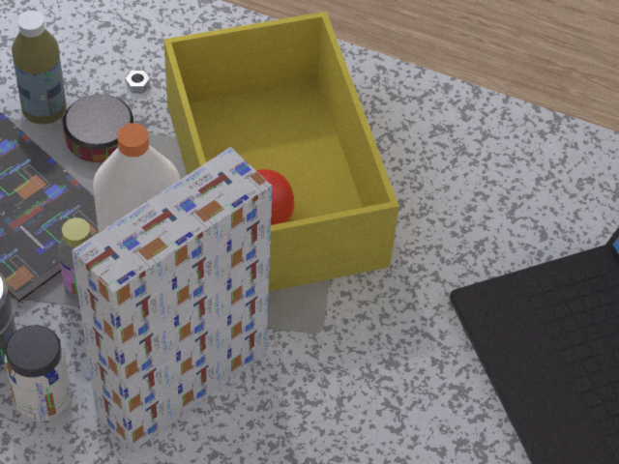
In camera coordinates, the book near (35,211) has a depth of 1.79 meters.
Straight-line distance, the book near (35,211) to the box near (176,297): 0.38 meters.
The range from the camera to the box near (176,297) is 1.48 meters.
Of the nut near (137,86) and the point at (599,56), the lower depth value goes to the nut near (137,86).
